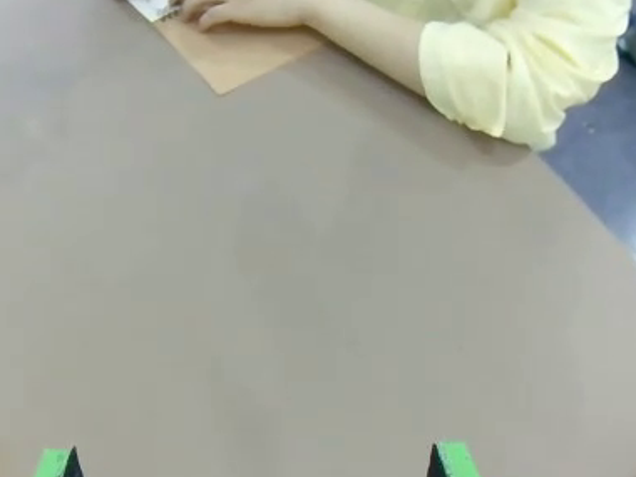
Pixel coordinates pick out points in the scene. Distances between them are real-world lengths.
Next, the distance between the spot at column 593, row 102 and the spot at column 44, row 198.
Answer: 73.7 in
The spot at column 188, row 14 and the spot at column 44, row 198: which one is nearer to the camera?
Answer: the spot at column 44, row 198
Can you tell how far the spot at column 593, row 102 is from the camera?
Answer: 74.9 in
In this picture, how far from the camera is the spot at column 588, row 107?
Answer: 74.3 in
depth of the spot at column 452, row 186
Answer: 22.0 in
